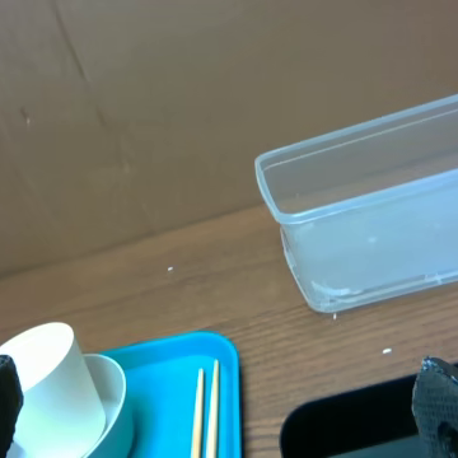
the cup lateral side vs the fingertips - Left
TCP to the cup along tool axis - 126mm
Camera frame vertical offset sign from the gripper's centerline for the cup - Down
